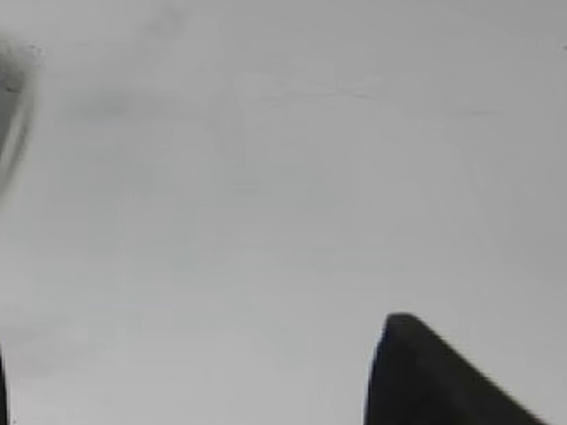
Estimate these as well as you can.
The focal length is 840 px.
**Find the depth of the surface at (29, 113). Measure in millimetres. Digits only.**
426

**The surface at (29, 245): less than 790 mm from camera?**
yes

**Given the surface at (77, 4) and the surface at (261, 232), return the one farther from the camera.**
surface at (77, 4)

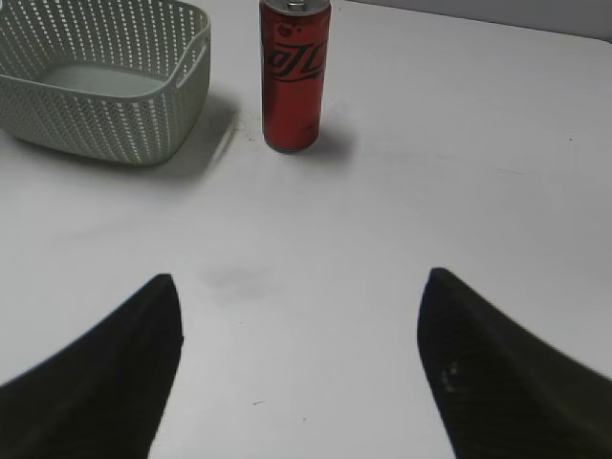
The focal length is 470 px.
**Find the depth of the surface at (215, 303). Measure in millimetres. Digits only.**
343

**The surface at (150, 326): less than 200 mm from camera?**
yes

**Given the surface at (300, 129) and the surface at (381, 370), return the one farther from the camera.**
surface at (300, 129)

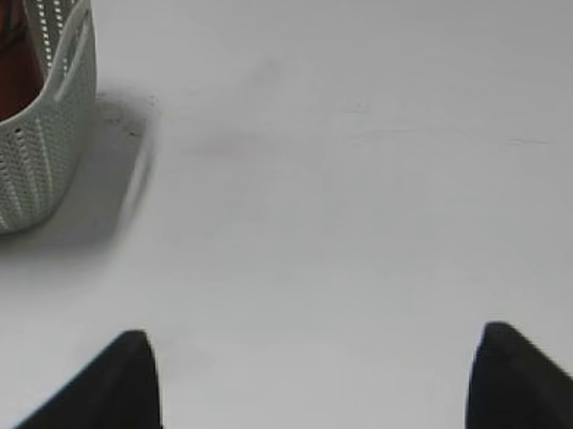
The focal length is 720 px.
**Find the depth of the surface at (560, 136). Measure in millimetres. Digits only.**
454

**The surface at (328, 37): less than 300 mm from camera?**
no

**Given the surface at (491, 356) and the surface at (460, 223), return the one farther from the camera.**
surface at (460, 223)

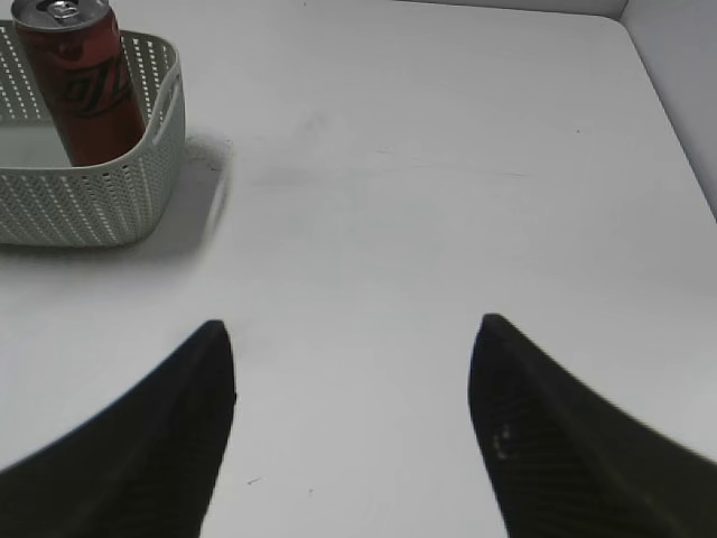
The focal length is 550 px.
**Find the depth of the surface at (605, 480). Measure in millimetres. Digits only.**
65

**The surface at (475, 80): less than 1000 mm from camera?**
yes

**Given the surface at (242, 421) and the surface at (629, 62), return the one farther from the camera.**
surface at (629, 62)

